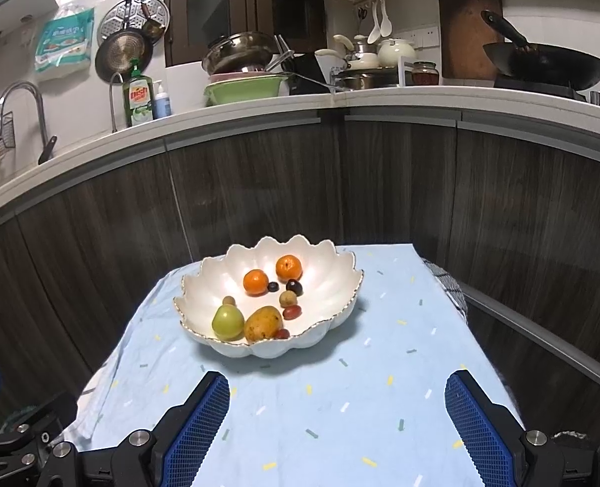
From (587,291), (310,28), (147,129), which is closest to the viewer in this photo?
(587,291)

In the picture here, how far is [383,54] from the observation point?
105.0 centimetres

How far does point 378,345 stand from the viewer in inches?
15.06

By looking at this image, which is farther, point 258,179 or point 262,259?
point 258,179

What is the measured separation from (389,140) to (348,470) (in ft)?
2.064

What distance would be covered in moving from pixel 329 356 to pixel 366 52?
1.256m

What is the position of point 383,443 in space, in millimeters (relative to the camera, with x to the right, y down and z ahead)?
(79, 197, 248)

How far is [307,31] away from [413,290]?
4.519 feet

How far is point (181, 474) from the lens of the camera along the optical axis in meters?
0.064

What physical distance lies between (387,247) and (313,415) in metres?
0.410

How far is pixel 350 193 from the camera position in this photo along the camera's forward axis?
32.93 inches

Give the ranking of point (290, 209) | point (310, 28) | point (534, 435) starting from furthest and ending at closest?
point (310, 28) > point (290, 209) > point (534, 435)

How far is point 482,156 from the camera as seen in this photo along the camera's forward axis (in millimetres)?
445

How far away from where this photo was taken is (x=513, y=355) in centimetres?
46.5

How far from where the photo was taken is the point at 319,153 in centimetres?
80.5

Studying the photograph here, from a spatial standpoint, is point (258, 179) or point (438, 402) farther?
point (258, 179)

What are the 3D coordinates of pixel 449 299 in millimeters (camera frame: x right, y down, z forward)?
(234, 84, 433)

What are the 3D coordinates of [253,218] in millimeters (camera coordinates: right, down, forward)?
(-118, -65, 778)

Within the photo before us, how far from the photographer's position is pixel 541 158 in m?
0.346

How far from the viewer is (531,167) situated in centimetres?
36.6

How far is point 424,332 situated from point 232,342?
0.273 metres

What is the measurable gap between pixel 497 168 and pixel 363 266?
30.8 centimetres

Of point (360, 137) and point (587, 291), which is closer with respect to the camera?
point (587, 291)
